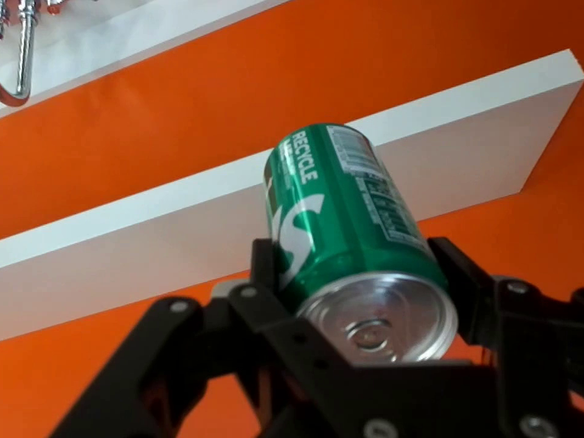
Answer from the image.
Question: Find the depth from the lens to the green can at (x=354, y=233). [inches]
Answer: approximately 5.6 in

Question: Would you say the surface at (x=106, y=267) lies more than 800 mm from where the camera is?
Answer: no

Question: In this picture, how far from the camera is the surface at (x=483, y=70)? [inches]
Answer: approximately 22.4 in

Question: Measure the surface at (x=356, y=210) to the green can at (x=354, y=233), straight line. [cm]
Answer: approximately 1.1 cm

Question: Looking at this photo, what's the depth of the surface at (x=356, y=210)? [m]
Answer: approximately 0.150 m

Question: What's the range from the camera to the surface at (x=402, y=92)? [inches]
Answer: approximately 23.1 in

